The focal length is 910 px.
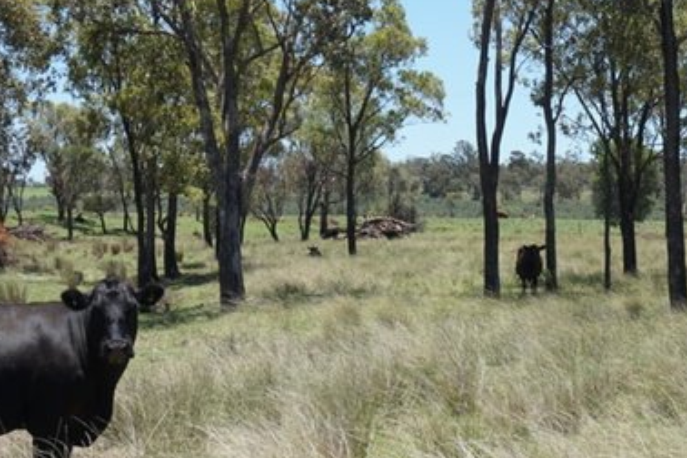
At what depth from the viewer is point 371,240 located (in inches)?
2450

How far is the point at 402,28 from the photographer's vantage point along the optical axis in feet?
129

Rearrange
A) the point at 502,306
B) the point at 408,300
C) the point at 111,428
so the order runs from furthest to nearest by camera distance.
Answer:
the point at 408,300, the point at 502,306, the point at 111,428

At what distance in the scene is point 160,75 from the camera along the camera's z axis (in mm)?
27078

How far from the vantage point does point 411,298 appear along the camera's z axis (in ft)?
73.5

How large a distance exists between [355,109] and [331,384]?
4099 centimetres

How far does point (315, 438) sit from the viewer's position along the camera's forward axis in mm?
6178

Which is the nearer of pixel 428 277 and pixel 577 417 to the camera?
pixel 577 417

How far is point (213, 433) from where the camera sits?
6652 millimetres

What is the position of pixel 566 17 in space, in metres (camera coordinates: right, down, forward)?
(6.96, -6.58, 28.15)

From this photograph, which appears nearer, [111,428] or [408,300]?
[111,428]

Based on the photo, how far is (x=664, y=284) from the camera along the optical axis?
88.2ft

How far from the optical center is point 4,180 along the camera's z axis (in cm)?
6492

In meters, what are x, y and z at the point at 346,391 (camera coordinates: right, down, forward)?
(0.03, 1.49, 8.27)

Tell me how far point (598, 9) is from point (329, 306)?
12673 mm

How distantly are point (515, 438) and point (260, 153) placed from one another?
67.3 feet

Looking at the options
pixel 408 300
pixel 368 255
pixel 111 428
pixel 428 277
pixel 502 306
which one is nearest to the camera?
pixel 111 428

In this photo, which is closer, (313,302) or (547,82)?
(313,302)

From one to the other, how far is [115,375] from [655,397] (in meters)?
4.59

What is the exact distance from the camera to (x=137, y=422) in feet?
26.5

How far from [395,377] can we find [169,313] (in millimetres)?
15093

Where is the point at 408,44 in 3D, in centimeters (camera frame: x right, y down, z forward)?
(288, -794, 3986)

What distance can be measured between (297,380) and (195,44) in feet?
56.7
